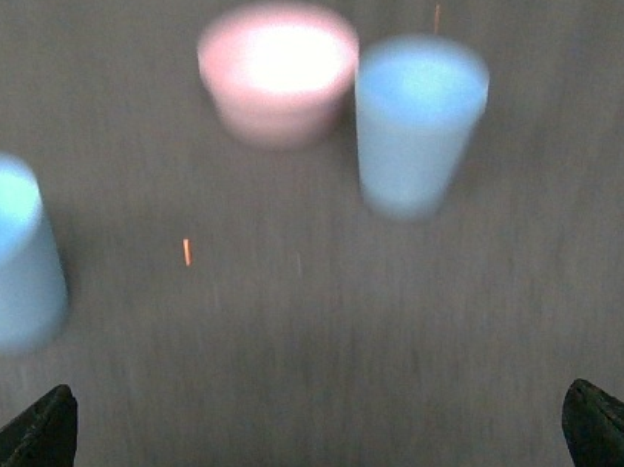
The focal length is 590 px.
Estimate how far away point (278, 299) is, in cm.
34.6
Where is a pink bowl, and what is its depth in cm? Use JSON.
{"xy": [277, 61], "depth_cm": 48.5}
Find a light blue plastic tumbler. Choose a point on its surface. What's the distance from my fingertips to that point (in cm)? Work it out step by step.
Where the fingertips would meet: at (315, 399), depth ≈ 10.0 cm
Light blue plastic tumbler: at (422, 86), depth ≈ 37.8 cm
Forward = object depth - fingertip depth = 37.8 - 10.0 = 27.8 cm
Right of the fingertips ≈ 9.0 cm
Down from the fingertips ≈ -13.9 cm
Distance = √(forward² + right² + down²) = √(27.8² + 9.0² + (-13.9)²) = 32.4 cm
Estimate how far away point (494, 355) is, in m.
0.320
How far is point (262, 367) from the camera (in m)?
0.318
